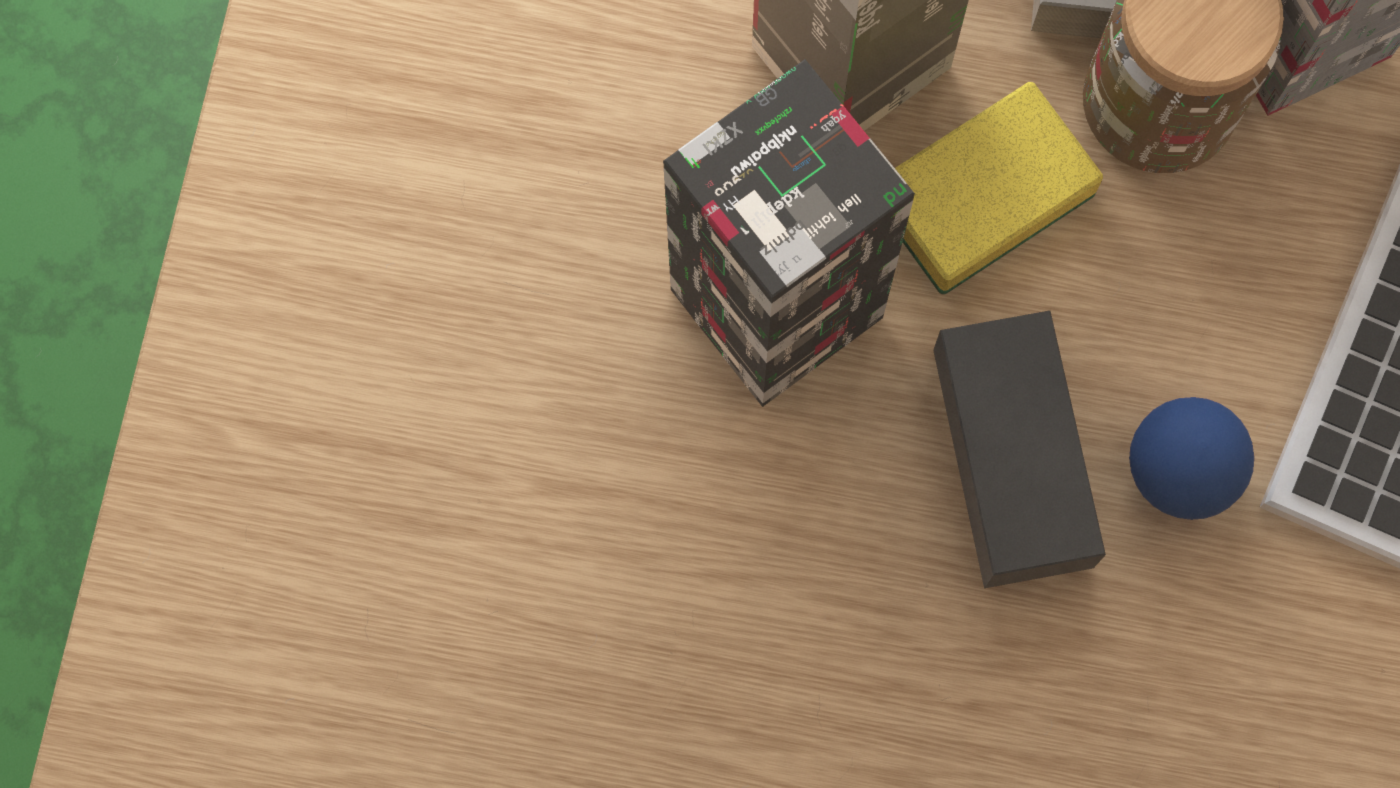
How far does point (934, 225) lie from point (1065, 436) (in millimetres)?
120

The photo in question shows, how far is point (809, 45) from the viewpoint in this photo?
1.112m

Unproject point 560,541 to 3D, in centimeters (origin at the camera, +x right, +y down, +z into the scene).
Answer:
(-6.6, 6.9, 114.4)

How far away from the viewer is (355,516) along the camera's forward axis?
1.147 metres

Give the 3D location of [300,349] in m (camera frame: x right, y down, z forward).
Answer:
(-0.192, -0.021, 1.167)

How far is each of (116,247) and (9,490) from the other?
0.202 metres

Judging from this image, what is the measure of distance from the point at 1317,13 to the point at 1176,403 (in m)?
0.186

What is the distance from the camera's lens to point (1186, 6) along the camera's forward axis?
3.551ft

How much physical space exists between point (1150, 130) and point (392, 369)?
375 mm

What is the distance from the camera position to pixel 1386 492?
113.3cm

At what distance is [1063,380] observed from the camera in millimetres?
1122

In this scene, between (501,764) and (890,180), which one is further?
(501,764)

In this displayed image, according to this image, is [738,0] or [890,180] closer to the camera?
[890,180]

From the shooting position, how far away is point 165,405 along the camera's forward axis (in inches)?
45.69

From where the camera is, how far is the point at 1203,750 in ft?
3.672

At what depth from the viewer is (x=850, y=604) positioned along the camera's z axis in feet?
3.728

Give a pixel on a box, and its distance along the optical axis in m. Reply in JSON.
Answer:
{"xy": [784, 231], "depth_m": 0.980}
